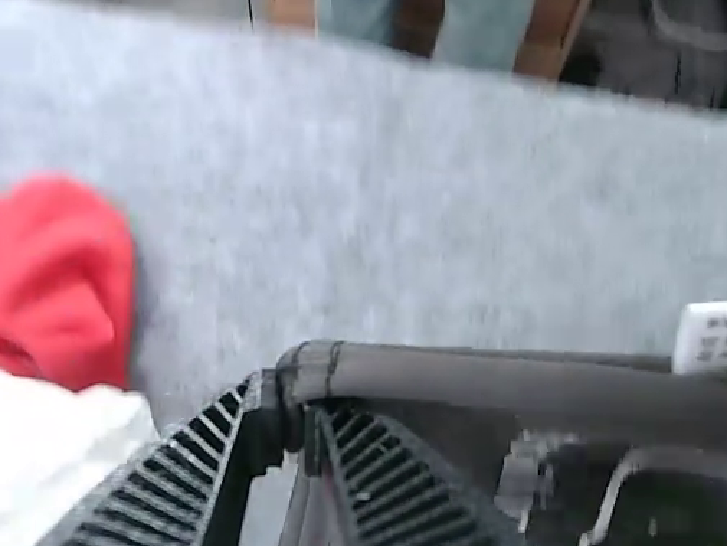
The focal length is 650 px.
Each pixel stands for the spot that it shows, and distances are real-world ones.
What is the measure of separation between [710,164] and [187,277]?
257 mm

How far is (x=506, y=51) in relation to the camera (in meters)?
0.90

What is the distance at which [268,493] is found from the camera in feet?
0.81

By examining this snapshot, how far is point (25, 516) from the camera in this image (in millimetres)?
181

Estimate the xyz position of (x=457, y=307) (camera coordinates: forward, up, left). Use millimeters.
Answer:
(290, -15, -41)

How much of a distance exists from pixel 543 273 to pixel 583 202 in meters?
0.04

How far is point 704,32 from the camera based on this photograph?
133.8 centimetres

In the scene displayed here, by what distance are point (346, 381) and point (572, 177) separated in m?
0.24

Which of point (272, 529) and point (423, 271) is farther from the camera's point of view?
point (423, 271)

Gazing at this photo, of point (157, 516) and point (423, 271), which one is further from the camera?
point (423, 271)

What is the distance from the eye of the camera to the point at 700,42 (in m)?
1.32

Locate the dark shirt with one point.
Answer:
(608, 510)

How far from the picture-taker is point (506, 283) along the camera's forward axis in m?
0.30

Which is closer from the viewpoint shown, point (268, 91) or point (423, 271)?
point (423, 271)

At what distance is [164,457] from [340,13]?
86.5cm

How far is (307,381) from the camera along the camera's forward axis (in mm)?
121

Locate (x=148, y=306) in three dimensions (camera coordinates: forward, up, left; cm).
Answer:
(28.3, -1.5, 9.4)

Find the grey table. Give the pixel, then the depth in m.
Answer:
(449, 179), 0.322 m

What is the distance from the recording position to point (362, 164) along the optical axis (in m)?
0.32

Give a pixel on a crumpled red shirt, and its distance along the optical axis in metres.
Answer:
[33, 281], 0.242 metres
